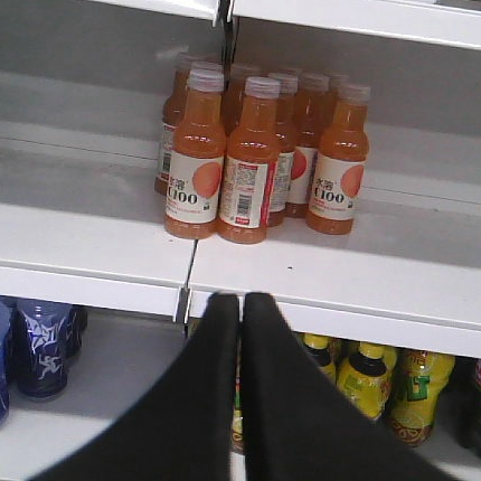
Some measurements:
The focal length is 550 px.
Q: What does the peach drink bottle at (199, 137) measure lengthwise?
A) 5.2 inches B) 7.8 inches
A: B)
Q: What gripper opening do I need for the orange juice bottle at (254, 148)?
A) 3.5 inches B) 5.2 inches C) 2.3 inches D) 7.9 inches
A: C)
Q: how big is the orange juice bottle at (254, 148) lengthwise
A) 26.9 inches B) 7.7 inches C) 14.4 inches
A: B)
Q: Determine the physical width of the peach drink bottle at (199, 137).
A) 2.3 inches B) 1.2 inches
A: A)
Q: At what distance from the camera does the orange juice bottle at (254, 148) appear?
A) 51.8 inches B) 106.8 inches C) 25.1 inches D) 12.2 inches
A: C)
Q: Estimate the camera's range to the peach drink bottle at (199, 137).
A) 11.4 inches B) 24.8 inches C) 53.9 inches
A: B)
